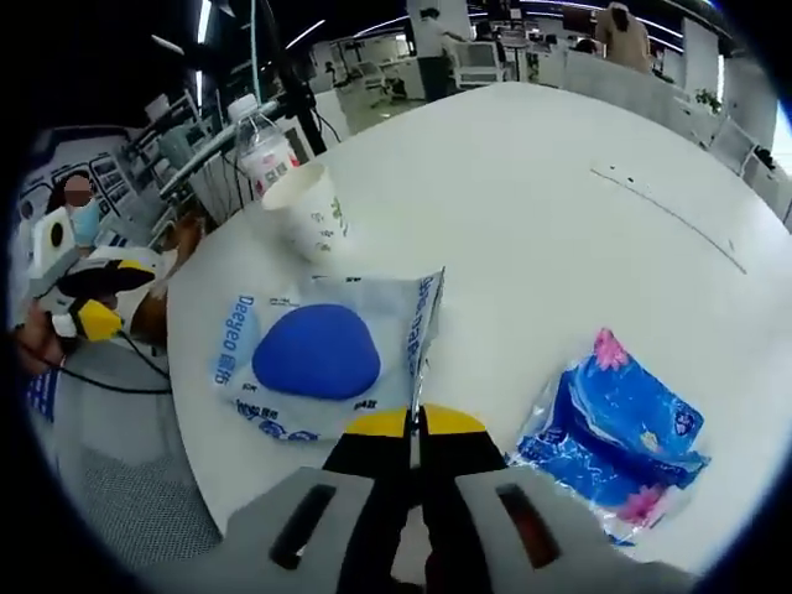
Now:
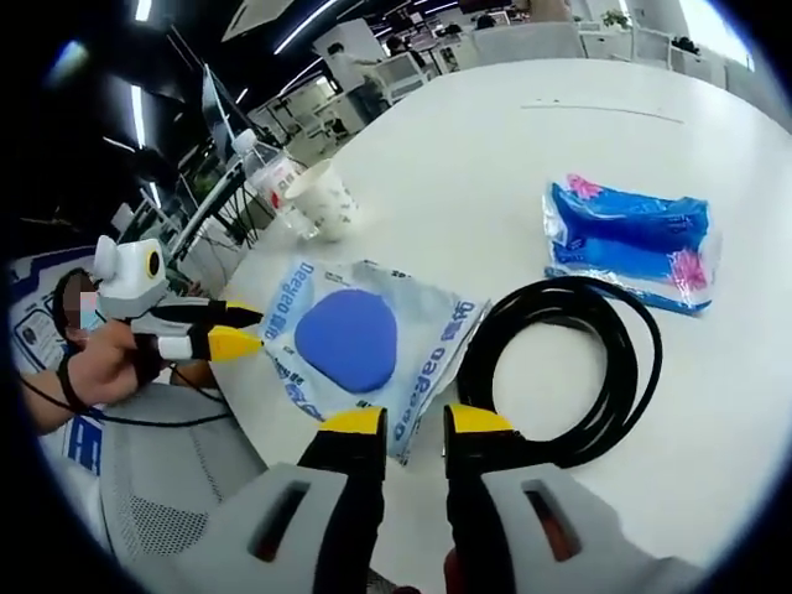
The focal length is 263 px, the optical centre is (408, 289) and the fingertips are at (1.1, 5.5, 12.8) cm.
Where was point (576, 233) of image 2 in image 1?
[561, 421]
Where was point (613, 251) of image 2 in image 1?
[583, 462]
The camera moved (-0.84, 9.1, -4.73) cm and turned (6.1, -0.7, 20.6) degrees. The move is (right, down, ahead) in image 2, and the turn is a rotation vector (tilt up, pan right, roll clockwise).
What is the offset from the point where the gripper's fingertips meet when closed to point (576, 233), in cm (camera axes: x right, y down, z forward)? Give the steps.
Match in image 1: (561, 421)
Lens distortion: too large to triangulate
Depth ≈ 15.1 cm
Right of the camera ≈ 11.5 cm
Down from the camera ≈ -3.9 cm
Offset = (right, down, depth) - fingertips = (11.5, -3.9, 15.1) - (1.1, 5.5, 12.8) = (10.4, -9.4, 2.3) cm
Between the fingers? no
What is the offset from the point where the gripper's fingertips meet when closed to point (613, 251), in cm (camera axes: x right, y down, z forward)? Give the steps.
Match in image 1: (583, 462)
Lens distortion: too large to triangulate
Depth ≈ 13.4 cm
Right of the camera ≈ 13.6 cm
Down from the camera ≈ -2.5 cm
Offset = (right, down, depth) - fingertips = (13.6, -2.5, 13.4) - (1.1, 5.5, 12.8) = (12.5, -8.0, 0.6) cm
Between the fingers? no
